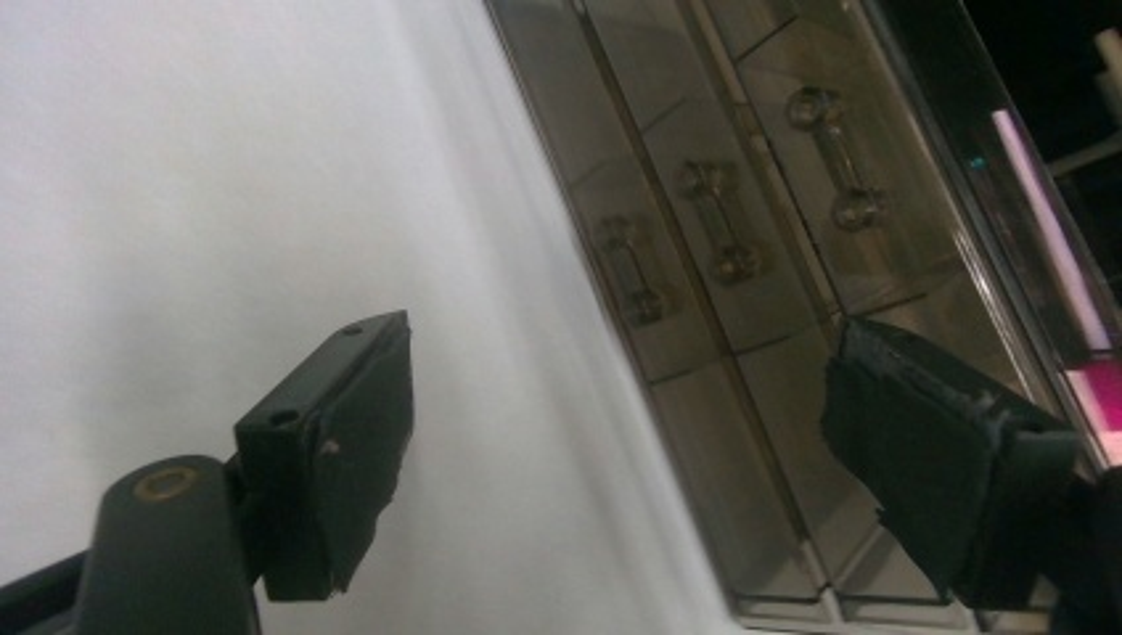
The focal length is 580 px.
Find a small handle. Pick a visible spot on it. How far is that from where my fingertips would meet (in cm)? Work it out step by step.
Where the fingertips would meet: pixel (605, 350), depth ≈ 11.2 cm
Small handle: pixel (644, 302), depth ≈ 18.3 cm
Forward = object depth − fingertip depth = 18.3 − 11.2 = 7.1 cm
Right of the fingertips ≈ 1.8 cm
Down from the fingertips ≈ -1.1 cm
Distance = √(forward² + right² + down²) = √(7.1² + 1.8² + (-1.1)²) = 7.4 cm
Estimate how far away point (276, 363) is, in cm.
12.4
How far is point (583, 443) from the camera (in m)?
0.168
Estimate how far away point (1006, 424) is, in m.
0.063
